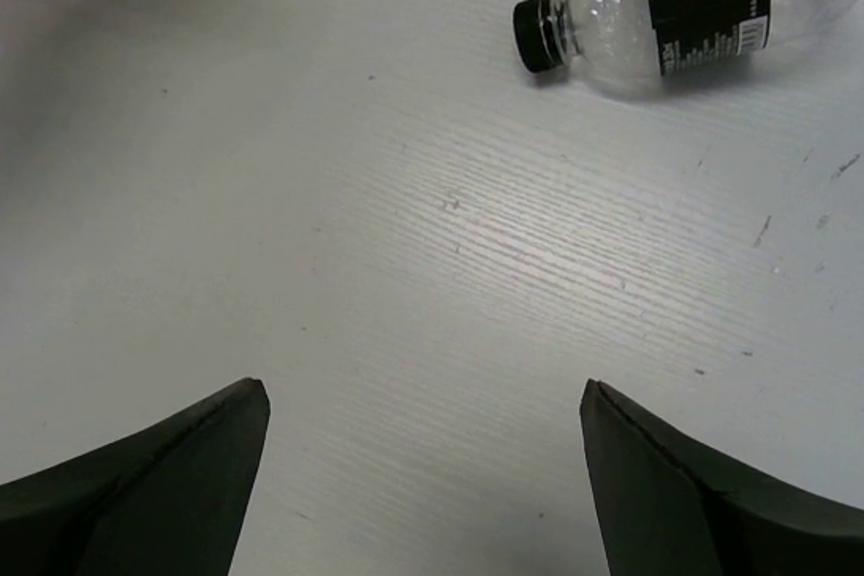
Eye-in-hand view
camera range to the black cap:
11 inches
